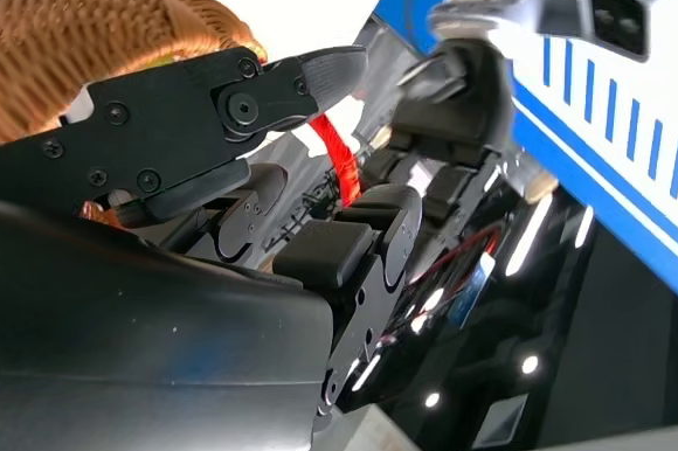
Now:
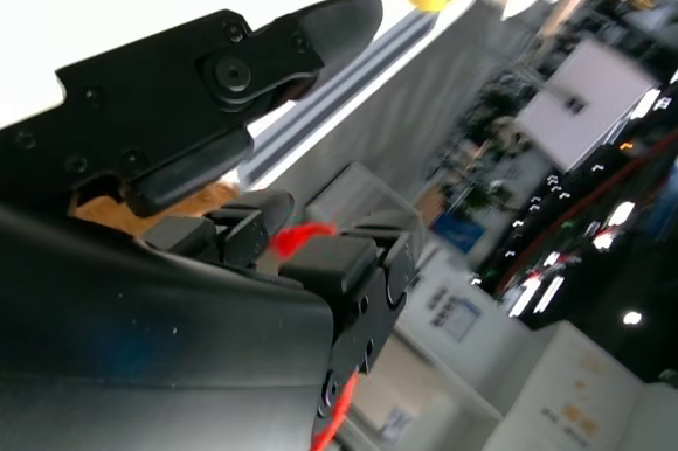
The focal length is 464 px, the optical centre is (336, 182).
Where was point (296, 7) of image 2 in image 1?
hidden
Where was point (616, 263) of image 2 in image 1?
[424, 346]
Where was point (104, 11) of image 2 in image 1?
out of view
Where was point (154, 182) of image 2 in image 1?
on the gripper
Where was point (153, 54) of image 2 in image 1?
on the gripper
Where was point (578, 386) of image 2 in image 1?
out of view
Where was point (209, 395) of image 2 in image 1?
on the gripper
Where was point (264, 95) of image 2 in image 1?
on the gripper
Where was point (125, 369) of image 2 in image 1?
on the gripper
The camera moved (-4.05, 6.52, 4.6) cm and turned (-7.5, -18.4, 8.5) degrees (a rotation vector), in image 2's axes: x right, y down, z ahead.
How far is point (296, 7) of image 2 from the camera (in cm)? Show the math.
Match in image 1: hidden, so can't triangulate
Depth by eye ≈ 38.1 cm
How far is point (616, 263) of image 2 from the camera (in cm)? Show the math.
Match in image 1: (424, 346)
Lens distortion: small
Without the rotation = (424, 346) rotated by (7.5, 18.4, -8.5) degrees = (610, 269)
Parallax in x = 610 - 616 = -6 px, too small to triangulate
Depth by eye ≈ 431.5 cm
